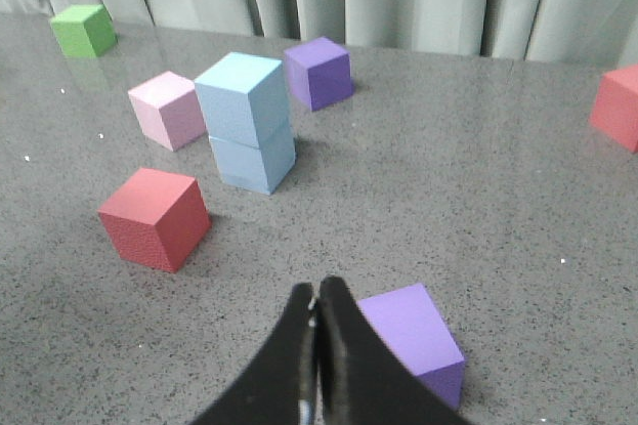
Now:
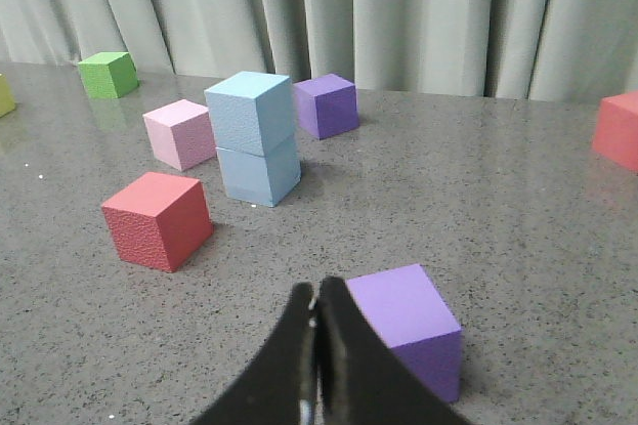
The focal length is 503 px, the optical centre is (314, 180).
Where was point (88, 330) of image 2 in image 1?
[97, 339]
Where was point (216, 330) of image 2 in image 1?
[223, 337]
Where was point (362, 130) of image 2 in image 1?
[355, 99]
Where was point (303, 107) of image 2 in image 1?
[295, 77]
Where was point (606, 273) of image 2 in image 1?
[599, 269]
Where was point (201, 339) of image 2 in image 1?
[209, 348]
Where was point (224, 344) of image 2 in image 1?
[233, 353]
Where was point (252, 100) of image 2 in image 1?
[245, 95]
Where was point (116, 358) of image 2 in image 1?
[128, 371]
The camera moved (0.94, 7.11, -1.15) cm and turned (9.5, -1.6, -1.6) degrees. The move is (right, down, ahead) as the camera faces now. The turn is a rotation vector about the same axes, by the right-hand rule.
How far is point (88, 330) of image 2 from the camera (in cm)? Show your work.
In image 1: (97, 339)
Lens distortion: small
With the camera's turn undone = (97, 339) rotated by (-9.5, 1.6, 1.6) degrees = (93, 428)
Shift in y = 428 − 330 = 98 px
Pixels from centre = 428 − 180 = 248 px
Depth = (focal length × move down − pixels from centre × move ahead) / shift = (503 × 7.11 − 248 × (-1.15)) / 98 = (3576.33 − (-285.2)) / 98 = 3861.53 / 98 = 39.4 cm
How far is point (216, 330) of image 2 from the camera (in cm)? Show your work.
In image 1: (223, 337)
Lens distortion: small
With the camera's turn undone = (223, 337) rotated by (-9.5, 1.6, 1.6) degrees = (226, 431)
Shift in y = 431 − 330 = 101 px
Pixels from centre = 431 − 180 = 251 px
Depth = (focal length × move down − pixels from centre × move ahead) / shift = (503 × 7.11 − 251 × (-1.15)) / 101 = (3576.33 − (-288.65)) / 101 = 3864.98 / 101 = 38.3 cm
